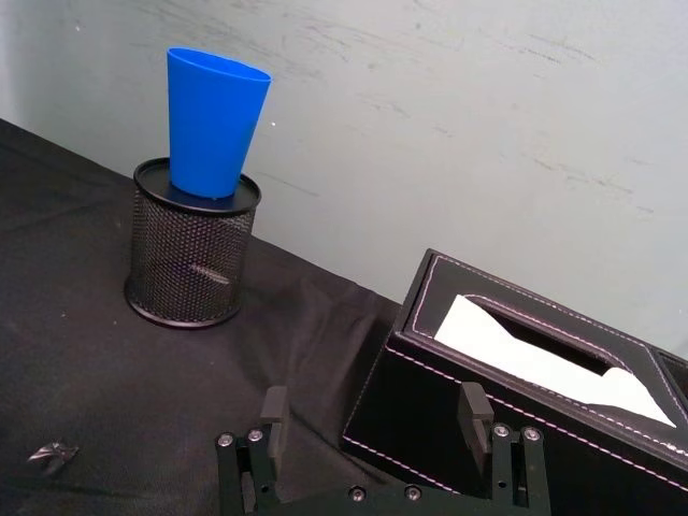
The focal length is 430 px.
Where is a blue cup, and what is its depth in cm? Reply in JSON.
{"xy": [212, 120], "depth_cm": 24.7}
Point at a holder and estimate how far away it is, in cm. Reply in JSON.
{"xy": [195, 253], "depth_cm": 27.1}
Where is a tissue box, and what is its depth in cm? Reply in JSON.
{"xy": [559, 464], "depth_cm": 21.0}
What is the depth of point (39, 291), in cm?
29.0
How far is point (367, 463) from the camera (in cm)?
25.2
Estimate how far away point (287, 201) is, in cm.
75.3
